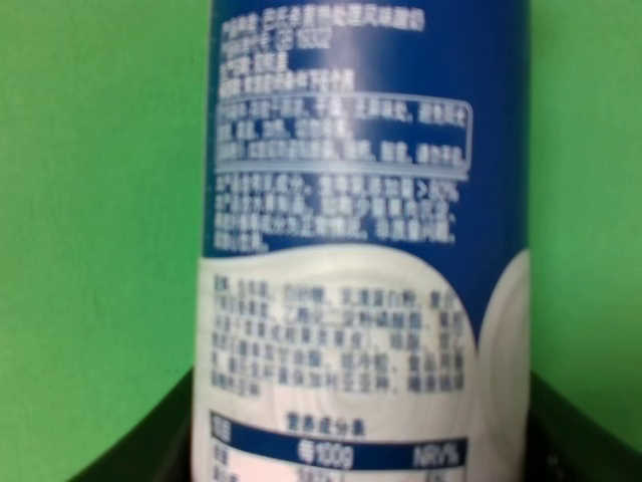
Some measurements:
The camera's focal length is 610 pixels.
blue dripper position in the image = no blue dripper in this image
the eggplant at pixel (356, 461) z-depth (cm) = not in frame
the surface at (230, 182) depth (from camera) (cm) = 8
estimated 3D distance, the surface at (290, 216) to the bottle at pixel (366, 241) (cm) = 1
